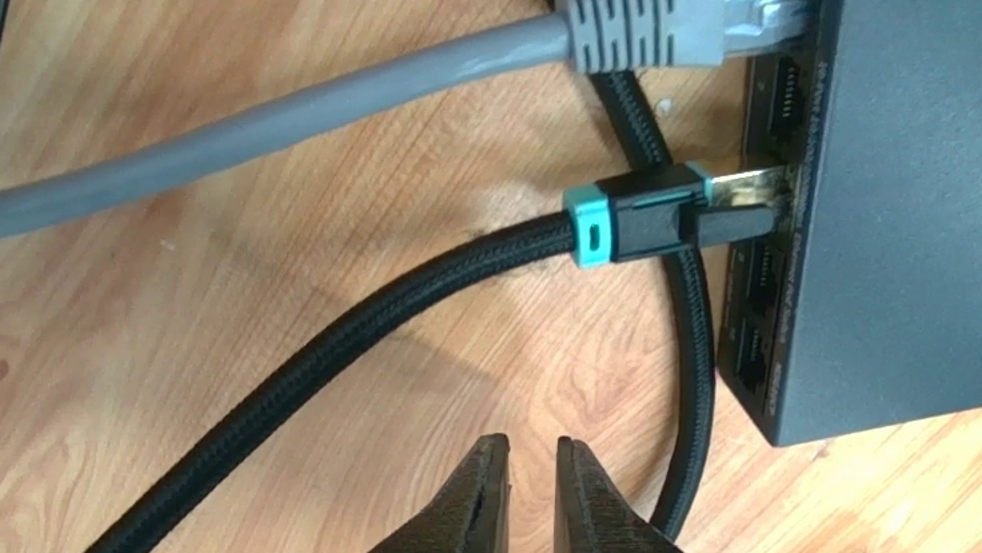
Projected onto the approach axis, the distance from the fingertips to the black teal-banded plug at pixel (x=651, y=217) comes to 2 centimeters.
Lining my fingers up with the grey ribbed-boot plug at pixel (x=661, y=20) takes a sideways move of 2 centimeters right.
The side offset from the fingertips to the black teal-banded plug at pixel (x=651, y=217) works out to 2 centimeters right.
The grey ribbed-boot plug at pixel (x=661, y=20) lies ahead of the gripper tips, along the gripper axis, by 3 centimeters.
